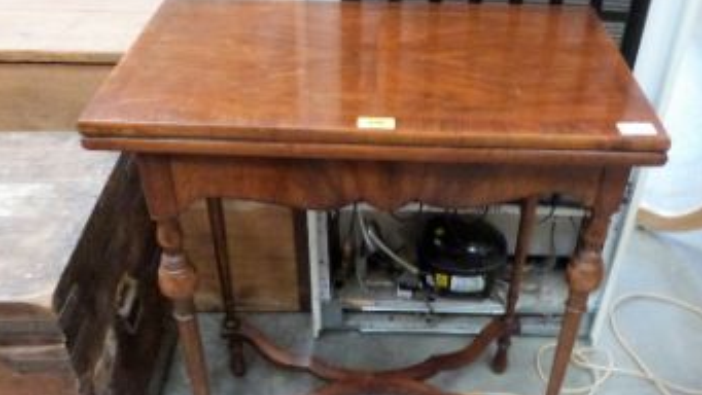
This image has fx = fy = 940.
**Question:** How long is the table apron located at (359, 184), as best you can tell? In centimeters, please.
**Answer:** 57.6

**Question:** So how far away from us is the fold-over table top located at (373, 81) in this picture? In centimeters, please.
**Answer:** 115.0

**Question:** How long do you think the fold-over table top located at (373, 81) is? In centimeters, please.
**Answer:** 65.0

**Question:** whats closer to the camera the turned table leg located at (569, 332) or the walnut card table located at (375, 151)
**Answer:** walnut card table

